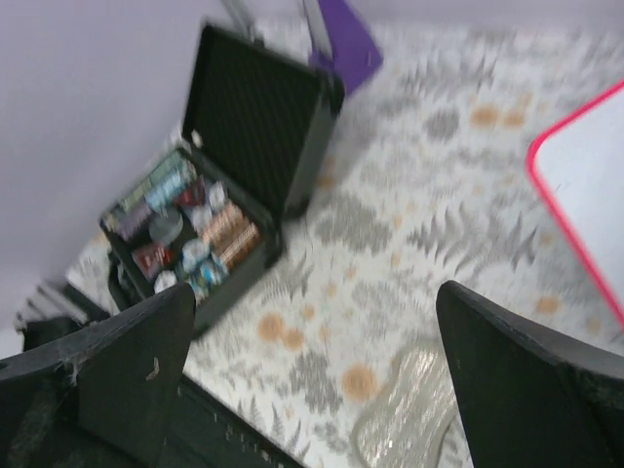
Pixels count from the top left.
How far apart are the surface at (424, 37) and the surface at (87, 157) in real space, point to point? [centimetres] Around 67 centimetres
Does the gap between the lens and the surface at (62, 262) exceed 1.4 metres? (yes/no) No
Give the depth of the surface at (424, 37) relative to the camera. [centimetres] Around 74 centimetres
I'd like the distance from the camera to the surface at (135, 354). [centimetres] Around 10 centimetres
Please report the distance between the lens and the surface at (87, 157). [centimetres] Around 83 centimetres
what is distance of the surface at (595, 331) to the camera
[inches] Around 17 inches
